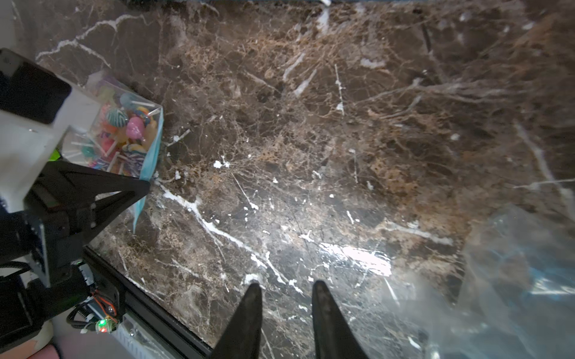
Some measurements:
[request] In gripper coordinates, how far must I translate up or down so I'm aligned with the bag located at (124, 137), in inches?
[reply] The up/down offset of the bag located at (124, 137) from the tool axis, in gripper coordinates, is 1 in up.
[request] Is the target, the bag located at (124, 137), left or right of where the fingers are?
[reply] The bag located at (124, 137) is positioned to the gripper's left.
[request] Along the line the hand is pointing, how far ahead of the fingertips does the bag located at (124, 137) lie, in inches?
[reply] In the pointing direction, the distance still to close between the jaws and the bag located at (124, 137) is 7 in.
